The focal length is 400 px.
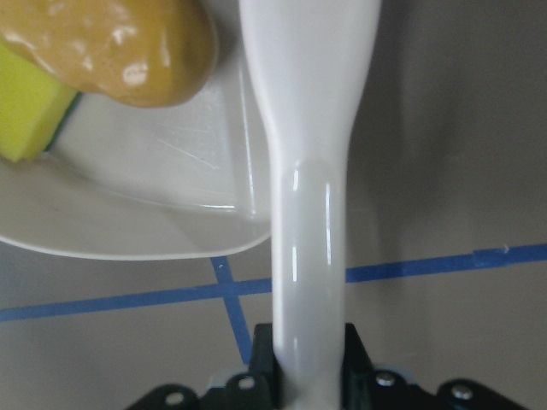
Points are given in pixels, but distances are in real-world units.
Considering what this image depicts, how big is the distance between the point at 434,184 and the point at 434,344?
0.326 ft

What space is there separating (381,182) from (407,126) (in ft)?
0.097

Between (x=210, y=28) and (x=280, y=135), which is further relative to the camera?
(x=210, y=28)

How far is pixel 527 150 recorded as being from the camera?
0.182m

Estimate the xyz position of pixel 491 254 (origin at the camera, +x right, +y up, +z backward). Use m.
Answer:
(0.110, -0.027, -0.204)

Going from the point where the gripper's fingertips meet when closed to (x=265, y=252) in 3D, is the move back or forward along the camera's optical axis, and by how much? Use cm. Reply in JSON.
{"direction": "forward", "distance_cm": 6.4}

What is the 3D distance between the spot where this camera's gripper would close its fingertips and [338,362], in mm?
35

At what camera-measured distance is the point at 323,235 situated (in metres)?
0.120

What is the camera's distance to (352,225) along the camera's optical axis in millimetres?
209

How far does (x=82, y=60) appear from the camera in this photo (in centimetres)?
15.7

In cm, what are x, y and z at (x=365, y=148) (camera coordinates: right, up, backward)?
(4.2, 2.6, -19.2)

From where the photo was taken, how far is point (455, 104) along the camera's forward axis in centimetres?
17.9

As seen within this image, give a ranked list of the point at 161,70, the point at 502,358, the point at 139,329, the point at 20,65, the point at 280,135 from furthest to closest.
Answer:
1. the point at 139,329
2. the point at 502,358
3. the point at 20,65
4. the point at 161,70
5. the point at 280,135

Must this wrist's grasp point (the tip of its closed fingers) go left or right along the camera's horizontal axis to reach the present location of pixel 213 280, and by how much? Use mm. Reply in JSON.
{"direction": "left", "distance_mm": 50}

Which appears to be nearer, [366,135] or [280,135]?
[280,135]

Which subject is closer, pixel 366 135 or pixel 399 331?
pixel 366 135

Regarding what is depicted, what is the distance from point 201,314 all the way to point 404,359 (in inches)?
5.00

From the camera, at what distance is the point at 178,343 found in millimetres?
260

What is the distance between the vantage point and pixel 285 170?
0.118 m

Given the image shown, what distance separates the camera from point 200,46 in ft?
0.514

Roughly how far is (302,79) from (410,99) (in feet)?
0.285

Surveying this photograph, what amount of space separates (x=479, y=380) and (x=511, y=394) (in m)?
0.022

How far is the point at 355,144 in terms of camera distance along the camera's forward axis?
0.193 meters

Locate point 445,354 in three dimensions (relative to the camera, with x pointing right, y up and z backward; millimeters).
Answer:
(98, -90, -232)

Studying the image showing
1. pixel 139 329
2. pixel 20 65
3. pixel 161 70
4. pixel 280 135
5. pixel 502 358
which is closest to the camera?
pixel 280 135

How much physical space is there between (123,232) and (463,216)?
0.578 feet

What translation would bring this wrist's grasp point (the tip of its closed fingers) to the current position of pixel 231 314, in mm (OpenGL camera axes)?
(-40, -10, -85)
